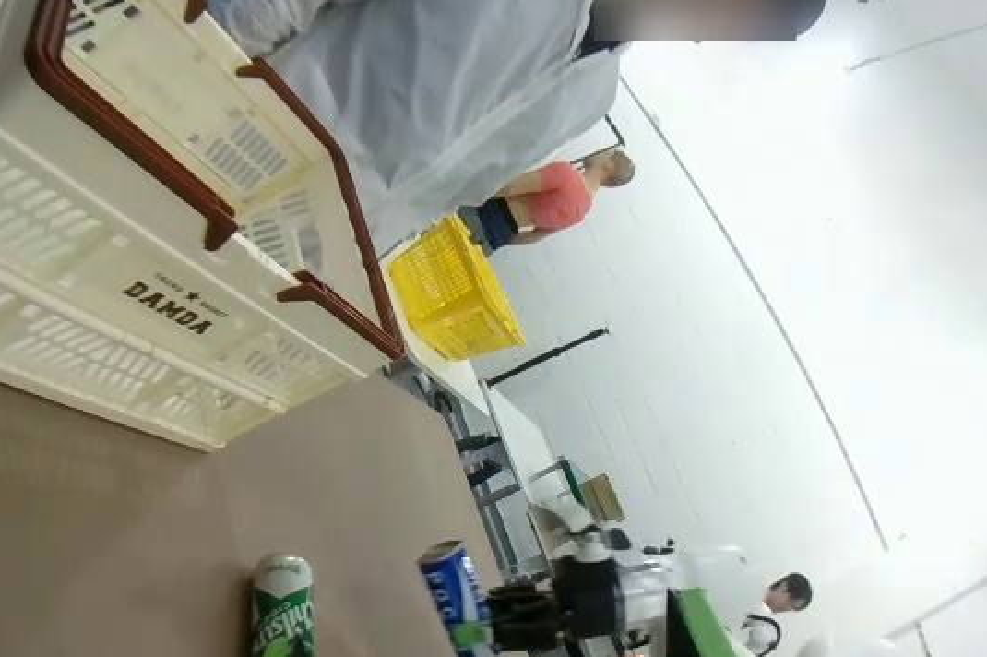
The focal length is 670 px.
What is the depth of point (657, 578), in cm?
69.4
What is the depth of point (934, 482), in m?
3.596
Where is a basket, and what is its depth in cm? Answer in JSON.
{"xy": [452, 294], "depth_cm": 153.1}
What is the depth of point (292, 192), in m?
0.620
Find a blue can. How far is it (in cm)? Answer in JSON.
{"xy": [449, 571], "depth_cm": 66.3}
